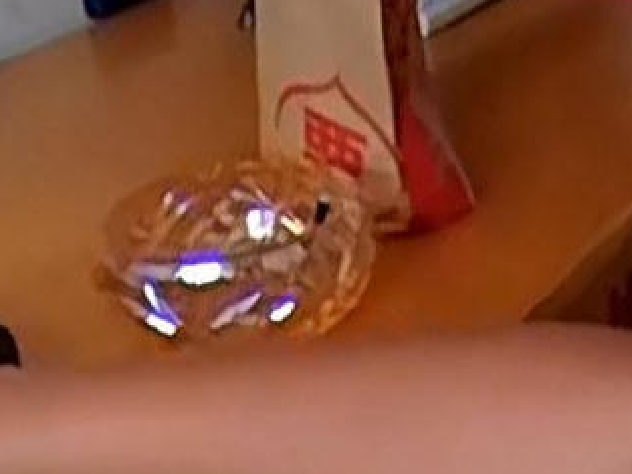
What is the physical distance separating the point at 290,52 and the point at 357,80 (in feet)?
0.154

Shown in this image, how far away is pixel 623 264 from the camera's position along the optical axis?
0.832 metres

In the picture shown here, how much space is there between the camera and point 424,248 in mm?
772

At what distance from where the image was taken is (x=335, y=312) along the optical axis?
676 millimetres

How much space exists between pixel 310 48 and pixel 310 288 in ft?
0.498

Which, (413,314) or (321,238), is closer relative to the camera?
(321,238)

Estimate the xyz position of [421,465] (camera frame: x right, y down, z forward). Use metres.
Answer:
(0.030, 0.066, 0.418)

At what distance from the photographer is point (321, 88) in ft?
2.451

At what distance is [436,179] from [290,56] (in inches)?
4.02

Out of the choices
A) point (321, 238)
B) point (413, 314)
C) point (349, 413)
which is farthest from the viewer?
point (413, 314)

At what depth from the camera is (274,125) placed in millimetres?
798

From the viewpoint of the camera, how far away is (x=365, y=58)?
0.725 metres

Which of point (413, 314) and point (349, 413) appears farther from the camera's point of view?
point (413, 314)

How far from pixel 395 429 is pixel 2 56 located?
33.41 inches

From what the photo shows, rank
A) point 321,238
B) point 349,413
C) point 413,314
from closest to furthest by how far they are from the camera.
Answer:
point 349,413
point 321,238
point 413,314

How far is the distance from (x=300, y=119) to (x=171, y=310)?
0.163 metres

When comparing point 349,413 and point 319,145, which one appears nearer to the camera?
point 349,413

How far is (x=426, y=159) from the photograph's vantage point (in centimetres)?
76.2

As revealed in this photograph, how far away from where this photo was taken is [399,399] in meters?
0.417

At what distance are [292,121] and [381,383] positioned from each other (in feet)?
1.214

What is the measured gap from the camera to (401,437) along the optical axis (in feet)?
1.374

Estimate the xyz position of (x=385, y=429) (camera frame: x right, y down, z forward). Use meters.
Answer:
(0.020, 0.056, 0.421)

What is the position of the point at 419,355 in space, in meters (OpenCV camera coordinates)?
(0.030, 0.034, 0.416)
